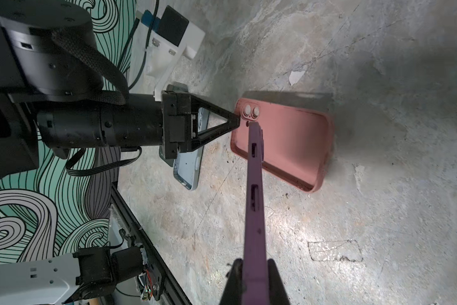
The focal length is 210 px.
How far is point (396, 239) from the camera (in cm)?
17.7
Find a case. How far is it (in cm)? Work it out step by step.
Location: (295, 141)
Endpoints: (275, 175), (287, 106)
Span in pixels = √((287 - 275)² + (175 - 106)²) = 70 px
Physical span ≈ 7.6 cm
Depth = focal length · physical span / span in pixels = 210 · 7.6 / 70 = 22.8 cm
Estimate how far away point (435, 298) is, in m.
0.160
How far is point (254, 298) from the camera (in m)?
0.065
